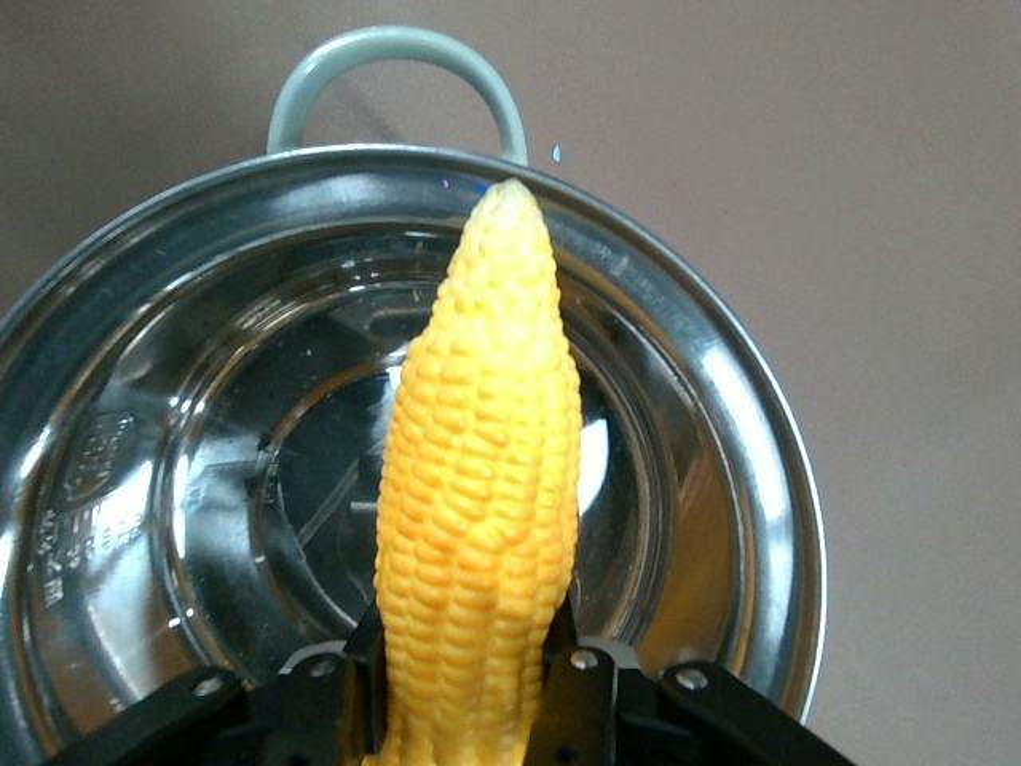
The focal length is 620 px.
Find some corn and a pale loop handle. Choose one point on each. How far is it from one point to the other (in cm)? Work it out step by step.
Corn: at (479, 479), depth ≈ 11.9 cm
Pale loop handle: at (396, 45), depth ≈ 18.5 cm
Offset in the image plane ≈ 12.4 cm
Depth offset = 18.5 - 11.9 = 6.6 cm
Straight-line distance = √(offset in the image plane² + depth offset²) = √(12.4² + 6.6²) = 14.0 cm
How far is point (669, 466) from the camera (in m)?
0.196
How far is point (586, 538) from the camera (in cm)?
26.5
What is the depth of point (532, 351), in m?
0.120
